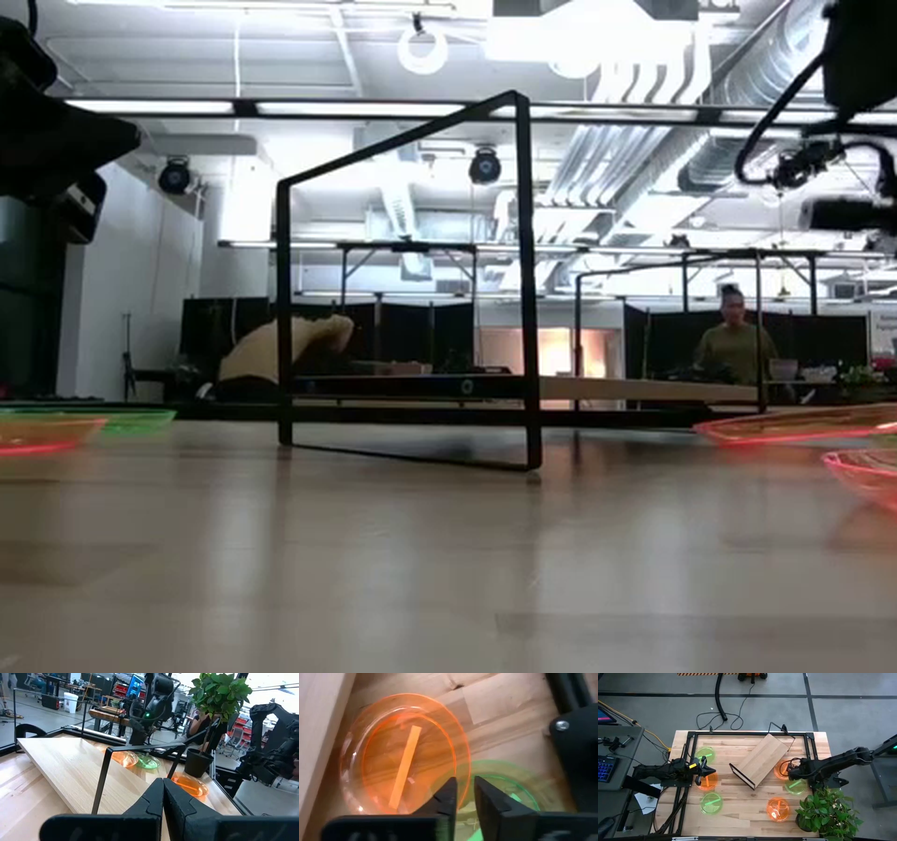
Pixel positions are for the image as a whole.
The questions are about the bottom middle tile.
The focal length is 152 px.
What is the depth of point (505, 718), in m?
0.172
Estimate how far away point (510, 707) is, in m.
0.171
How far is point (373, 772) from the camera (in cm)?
19.2
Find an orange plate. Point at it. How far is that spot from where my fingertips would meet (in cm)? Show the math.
Where the fingertips would meet: at (466, 783), depth ~ 10.9 cm
Orange plate: at (383, 757), depth ~ 19.0 cm
Forward = object depth - fingertip depth = 19.0 - 10.9 = 8.1 cm
Right of the fingertips ~ -9.6 cm
Down from the fingertips ~ -1.8 cm
Total distance = sqrt(forward**2 + right**2 + down**2) = sqrt(8.1**2 + (-9.6)**2 + (-1.8)**2) = 12.7 cm
